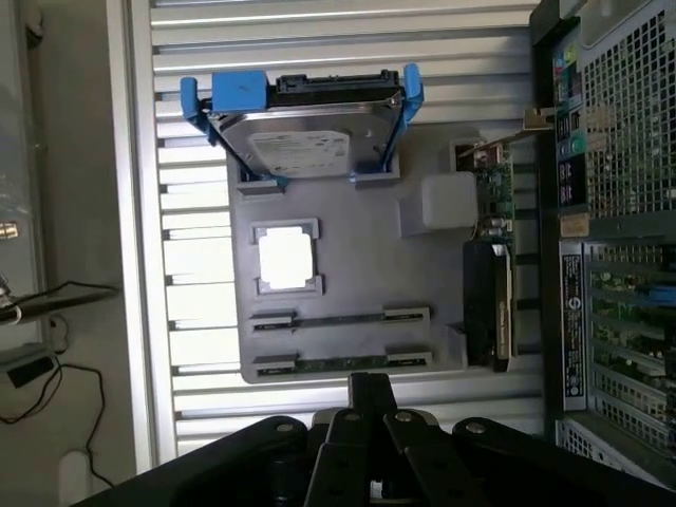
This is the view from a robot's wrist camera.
Comparing how far the upright green expansion card at <494, 275> and the processor at <284, 260> are from the camera, the nearer is the upright green expansion card.
Relative to the camera, the grey holder at <349, 238> sits at a depth of 0.35 meters.
The camera's distance to the point at <396, 357> comes out to 0.33 meters.
The point at <72, 145> has a depth from the camera of 1.22 meters.
From the lens, the point at <53, 237> is about 1.22 meters away.
Of the point at <41, 183> and the point at <477, 105>, the lower depth value goes to the point at <477, 105>.
